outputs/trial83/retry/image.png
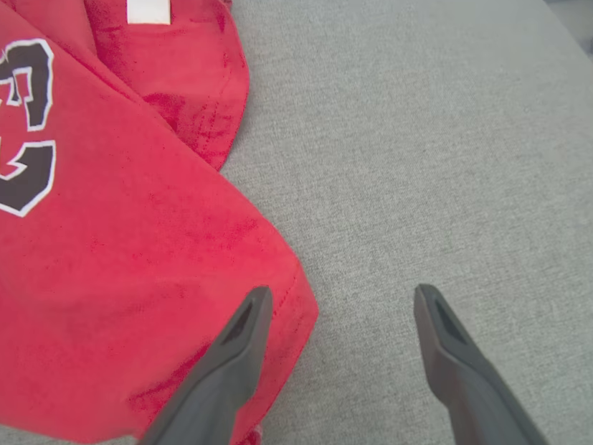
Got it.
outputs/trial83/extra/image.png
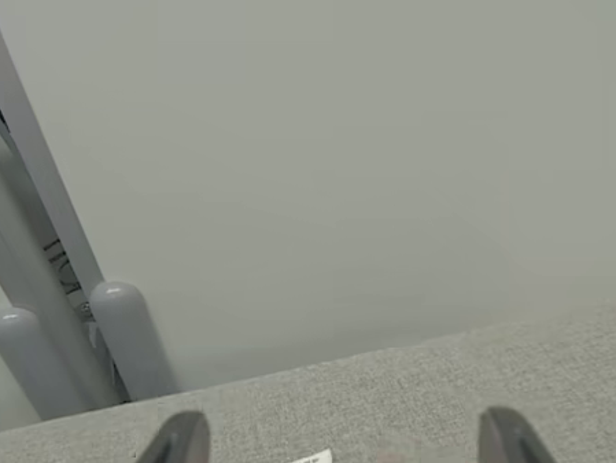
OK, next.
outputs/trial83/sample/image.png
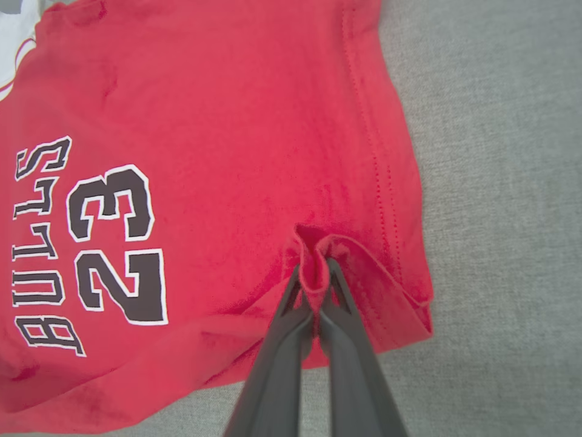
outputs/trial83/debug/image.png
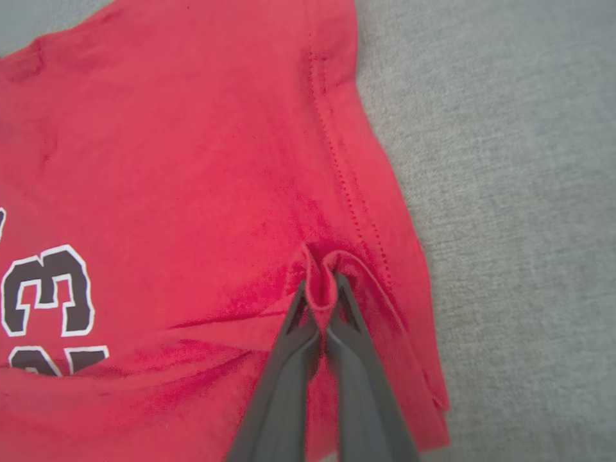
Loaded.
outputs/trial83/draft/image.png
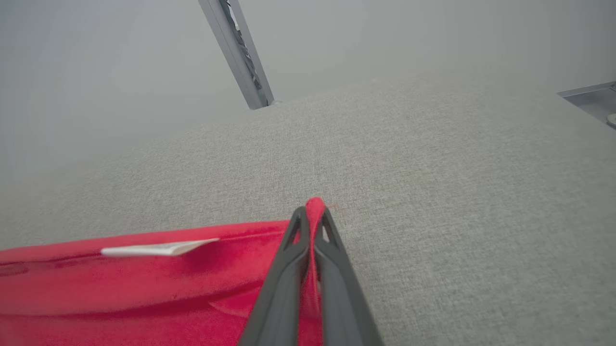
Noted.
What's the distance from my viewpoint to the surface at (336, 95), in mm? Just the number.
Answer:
304
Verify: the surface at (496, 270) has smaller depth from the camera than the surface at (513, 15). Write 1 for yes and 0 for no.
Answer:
1
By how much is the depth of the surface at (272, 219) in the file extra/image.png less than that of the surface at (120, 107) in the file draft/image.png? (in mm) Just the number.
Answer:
97
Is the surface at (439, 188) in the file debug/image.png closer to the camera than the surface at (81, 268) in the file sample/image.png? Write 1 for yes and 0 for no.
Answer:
1
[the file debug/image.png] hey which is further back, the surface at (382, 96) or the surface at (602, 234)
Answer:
surface at (382, 96)
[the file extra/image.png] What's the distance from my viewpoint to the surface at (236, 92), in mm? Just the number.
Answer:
436
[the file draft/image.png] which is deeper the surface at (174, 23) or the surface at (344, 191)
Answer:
surface at (174, 23)
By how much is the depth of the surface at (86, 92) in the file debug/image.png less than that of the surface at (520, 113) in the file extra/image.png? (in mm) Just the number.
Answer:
304
